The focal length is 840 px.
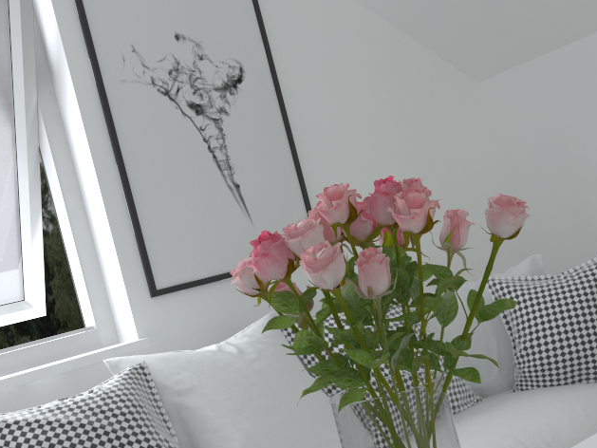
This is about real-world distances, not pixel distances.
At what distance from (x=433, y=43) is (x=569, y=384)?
1679 mm

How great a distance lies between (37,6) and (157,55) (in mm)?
404

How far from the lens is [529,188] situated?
3734 mm

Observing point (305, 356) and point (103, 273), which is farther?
point (103, 273)

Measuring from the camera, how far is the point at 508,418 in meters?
2.30

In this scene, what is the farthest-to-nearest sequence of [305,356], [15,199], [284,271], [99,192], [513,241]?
[513,241]
[15,199]
[99,192]
[305,356]
[284,271]

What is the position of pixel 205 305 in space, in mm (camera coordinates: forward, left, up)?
(2784, 308, -269)

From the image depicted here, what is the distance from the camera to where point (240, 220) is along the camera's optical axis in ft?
9.60

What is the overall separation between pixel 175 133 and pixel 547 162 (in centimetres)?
169

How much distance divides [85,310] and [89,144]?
1.76ft

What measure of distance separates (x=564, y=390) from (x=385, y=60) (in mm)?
1624

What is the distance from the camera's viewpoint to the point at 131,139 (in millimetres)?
2733

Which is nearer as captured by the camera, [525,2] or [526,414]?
[526,414]

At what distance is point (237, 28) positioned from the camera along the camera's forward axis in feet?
10.1

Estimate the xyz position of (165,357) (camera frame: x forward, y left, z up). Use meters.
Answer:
(2.27, 0.36, -0.36)

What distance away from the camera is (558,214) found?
3.64 meters

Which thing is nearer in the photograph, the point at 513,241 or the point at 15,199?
the point at 15,199

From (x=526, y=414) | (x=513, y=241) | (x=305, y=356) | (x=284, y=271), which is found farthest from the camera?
(x=513, y=241)

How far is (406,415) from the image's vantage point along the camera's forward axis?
3.58 ft

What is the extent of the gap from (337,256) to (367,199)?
173 mm

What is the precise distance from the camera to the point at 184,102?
2.88 metres

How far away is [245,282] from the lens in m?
1.20

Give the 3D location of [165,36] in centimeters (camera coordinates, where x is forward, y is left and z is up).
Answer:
(289, 45, 63)
